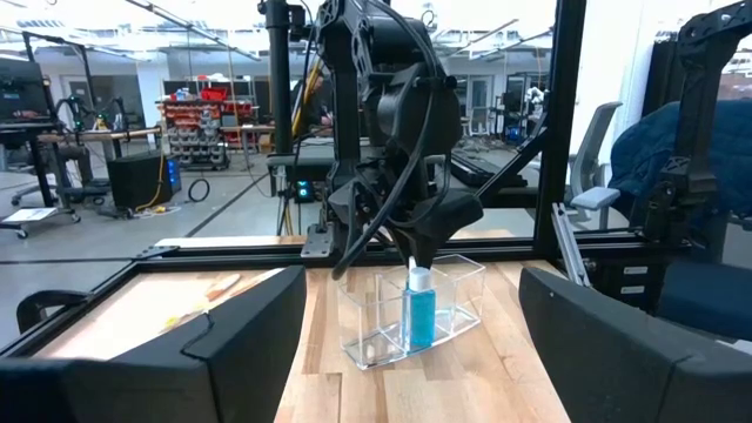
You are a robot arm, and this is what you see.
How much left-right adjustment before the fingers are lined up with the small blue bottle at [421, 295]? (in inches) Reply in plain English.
The arm's lateral step to align the jaws with the small blue bottle at [421, 295] is 1.4 inches to the right.
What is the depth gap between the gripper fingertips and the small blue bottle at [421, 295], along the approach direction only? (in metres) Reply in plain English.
The approach depth from the fingertips to the small blue bottle at [421, 295] is about 0.279 metres.
